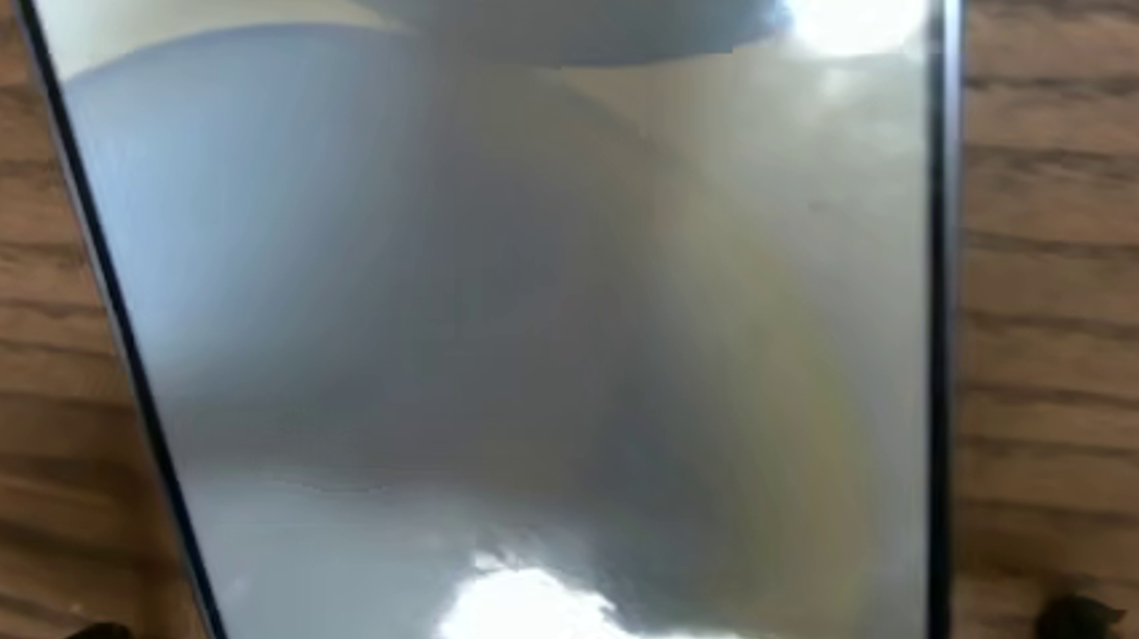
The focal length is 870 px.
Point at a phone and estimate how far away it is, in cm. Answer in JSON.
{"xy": [503, 135], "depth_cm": 7.5}
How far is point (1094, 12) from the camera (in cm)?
7.5
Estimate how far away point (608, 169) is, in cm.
7.6
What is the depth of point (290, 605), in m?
0.10
